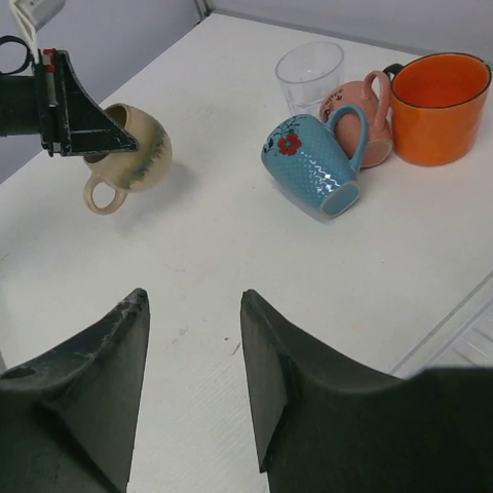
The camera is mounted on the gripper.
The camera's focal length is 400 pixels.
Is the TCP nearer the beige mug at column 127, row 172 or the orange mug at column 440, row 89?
The beige mug.
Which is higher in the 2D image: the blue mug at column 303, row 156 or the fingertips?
The blue mug at column 303, row 156.
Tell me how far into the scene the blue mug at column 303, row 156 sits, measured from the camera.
Approximately 42.9 centimetres.
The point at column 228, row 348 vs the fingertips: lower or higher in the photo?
Lower.
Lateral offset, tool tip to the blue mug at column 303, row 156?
11.3 centimetres to the right.
